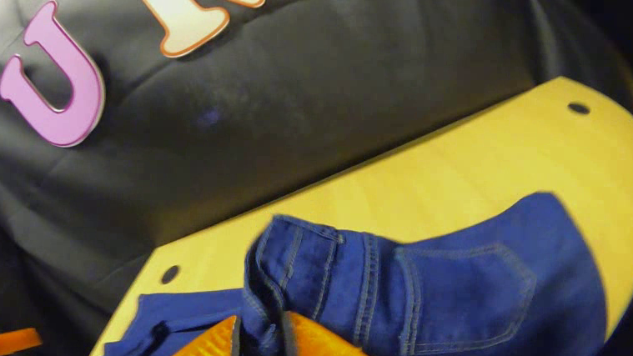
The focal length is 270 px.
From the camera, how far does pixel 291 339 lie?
103mm

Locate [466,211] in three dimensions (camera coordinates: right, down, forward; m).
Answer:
(0.168, 0.036, 0.259)

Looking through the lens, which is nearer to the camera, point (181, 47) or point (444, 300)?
point (444, 300)

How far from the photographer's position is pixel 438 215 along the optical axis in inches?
10.81

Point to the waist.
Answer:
(291, 268)

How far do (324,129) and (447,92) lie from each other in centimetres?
22.3

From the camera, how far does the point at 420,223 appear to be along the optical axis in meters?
0.28

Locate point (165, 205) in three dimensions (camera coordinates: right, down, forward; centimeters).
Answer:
(-27.9, 5.5, 43.5)

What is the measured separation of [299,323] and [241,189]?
34.1cm

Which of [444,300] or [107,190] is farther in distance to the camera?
[107,190]

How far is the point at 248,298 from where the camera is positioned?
5.38 inches

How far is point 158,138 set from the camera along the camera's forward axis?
36.4 cm

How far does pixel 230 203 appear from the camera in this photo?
0.45m

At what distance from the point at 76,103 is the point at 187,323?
438mm

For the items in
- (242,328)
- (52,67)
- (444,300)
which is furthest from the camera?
(52,67)

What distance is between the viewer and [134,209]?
433mm

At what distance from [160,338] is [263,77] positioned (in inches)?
16.89

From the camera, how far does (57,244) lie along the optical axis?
418 mm

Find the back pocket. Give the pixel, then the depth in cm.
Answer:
(465, 293), 16.2 cm
